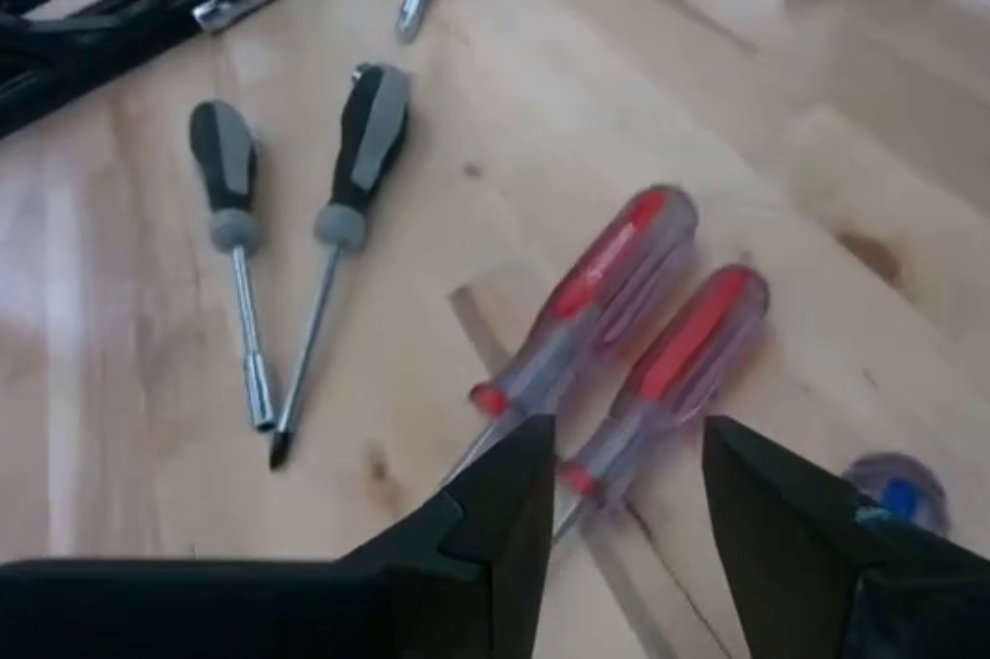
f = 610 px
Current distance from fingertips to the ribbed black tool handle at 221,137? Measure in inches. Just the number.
11.5
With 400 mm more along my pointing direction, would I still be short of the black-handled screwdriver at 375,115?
No
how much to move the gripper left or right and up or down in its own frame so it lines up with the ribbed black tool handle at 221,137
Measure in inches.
7.4 left; 1.6 up
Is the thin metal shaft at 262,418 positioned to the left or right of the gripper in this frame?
left
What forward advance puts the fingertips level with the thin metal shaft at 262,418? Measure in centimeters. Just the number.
10.6
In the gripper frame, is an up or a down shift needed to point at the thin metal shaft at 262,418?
down
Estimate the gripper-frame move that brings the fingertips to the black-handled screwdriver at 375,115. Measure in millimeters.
104 left; 51 up; 200 forward
